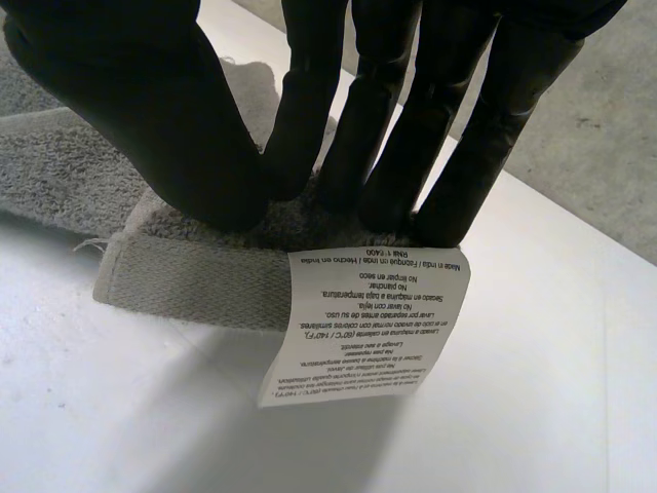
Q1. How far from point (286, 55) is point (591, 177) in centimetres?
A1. distance from point (591, 177) to point (286, 55) is roughly 46.9 centimeters

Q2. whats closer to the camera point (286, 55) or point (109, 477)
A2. Between point (286, 55) and point (109, 477), the one more in the foreground is point (109, 477).

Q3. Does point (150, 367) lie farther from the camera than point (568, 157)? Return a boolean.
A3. False

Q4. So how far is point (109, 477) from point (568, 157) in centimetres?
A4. distance from point (109, 477) to point (568, 157) is roughly 61.5 centimeters

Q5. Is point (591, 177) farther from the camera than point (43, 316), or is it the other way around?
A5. Seen from the camera, of point (591, 177) and point (43, 316) the further one is point (591, 177).

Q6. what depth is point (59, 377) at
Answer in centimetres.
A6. By my estimate, point (59, 377) is 15.5 centimeters from the camera.

